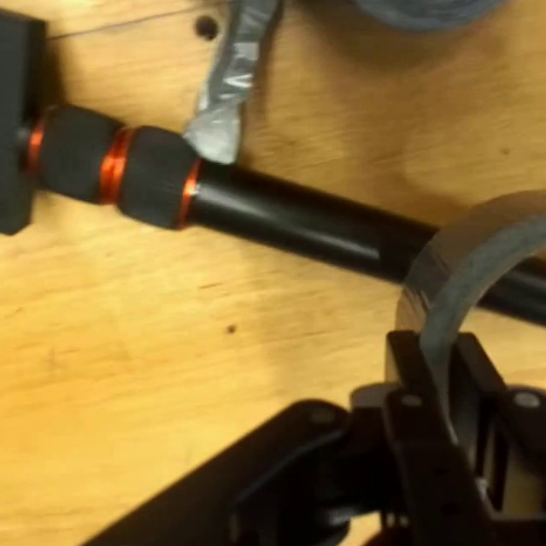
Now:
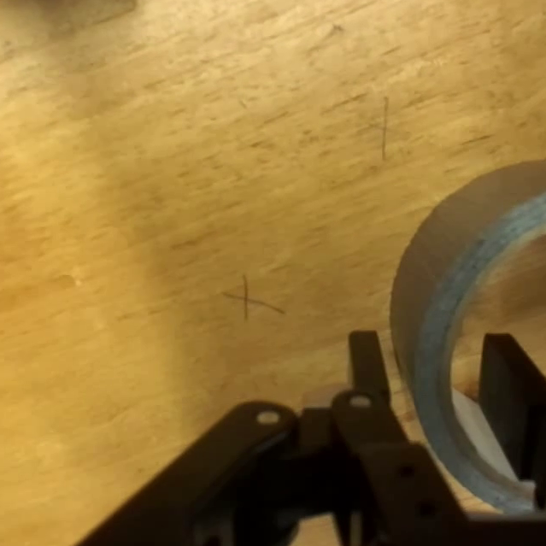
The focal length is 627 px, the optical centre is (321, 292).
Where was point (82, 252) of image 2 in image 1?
out of view
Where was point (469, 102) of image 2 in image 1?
[101, 356]
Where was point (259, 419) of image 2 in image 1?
on the gripper
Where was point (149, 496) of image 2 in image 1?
on the gripper
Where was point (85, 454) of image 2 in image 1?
out of view
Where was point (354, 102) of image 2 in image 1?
[32, 346]
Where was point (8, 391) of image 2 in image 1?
out of view
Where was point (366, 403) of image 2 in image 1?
on the gripper
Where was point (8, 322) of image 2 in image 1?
out of view
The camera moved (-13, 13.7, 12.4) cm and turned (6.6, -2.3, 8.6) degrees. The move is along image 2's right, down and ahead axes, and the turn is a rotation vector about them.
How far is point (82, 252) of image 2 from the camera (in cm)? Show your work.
In image 1: out of view, so can't triangulate
Estimated depth: about 19.2 cm
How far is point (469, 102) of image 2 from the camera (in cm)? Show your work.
In image 1: (101, 356)
Lens distortion: small
Corrected for the turn = (101, 356) rotated by (-6.6, 2.3, -8.6) degrees = (142, 459)
Parallax in y = 459 - 102 = 357 px
Pixels from centre = 459 - 292 = 167 px
Depth = (focal length * move down - pixels from centre * move ahead) / parallax = (627 * 13.7 - 167 * 12.4) / 357 = (8589.9 - 2070.8) / 357 = 6519.1 / 357 = 18.3 cm
